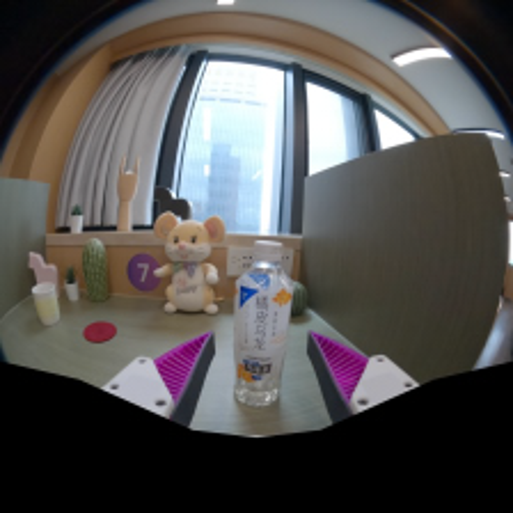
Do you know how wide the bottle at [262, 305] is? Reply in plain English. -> The bottle at [262, 305]: about 5.6 cm.
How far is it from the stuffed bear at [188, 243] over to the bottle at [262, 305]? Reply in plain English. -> It's about 32.3 cm.
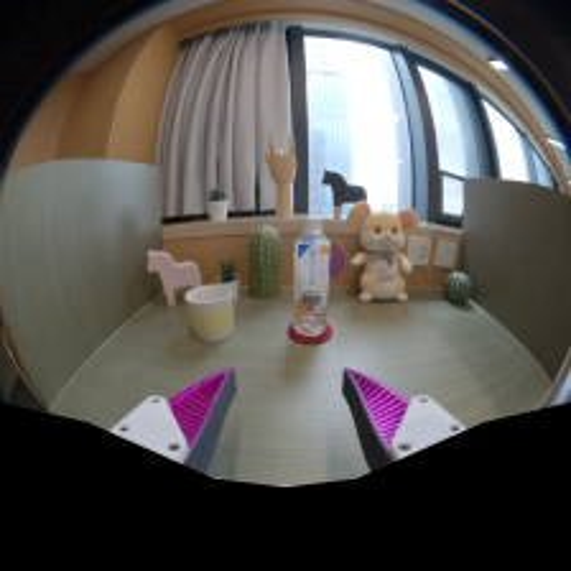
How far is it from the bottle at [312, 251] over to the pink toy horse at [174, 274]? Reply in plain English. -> It's about 36.9 cm.
